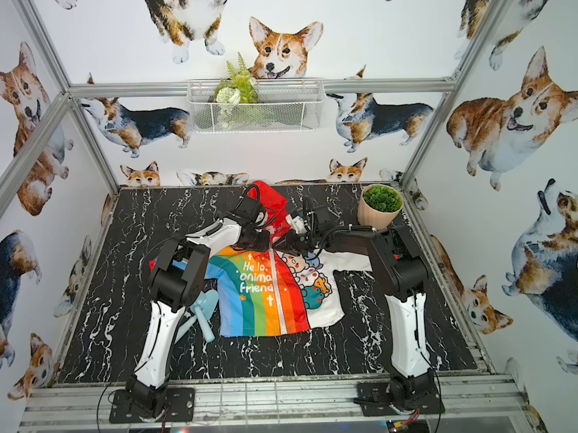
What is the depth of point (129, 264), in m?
1.01
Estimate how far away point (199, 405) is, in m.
0.77
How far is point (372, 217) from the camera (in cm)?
102.5
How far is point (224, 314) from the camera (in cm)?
88.8
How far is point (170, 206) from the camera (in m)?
1.18
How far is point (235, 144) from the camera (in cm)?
114.3
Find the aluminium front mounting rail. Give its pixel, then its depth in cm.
(300, 405), 75.2 cm
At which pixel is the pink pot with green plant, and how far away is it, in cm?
(379, 205), 102.8 cm
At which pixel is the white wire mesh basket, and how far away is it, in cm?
(301, 109), 87.3 cm
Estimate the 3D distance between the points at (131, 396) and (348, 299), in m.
0.64
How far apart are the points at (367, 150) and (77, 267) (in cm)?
109.9
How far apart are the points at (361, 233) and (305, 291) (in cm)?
30.2
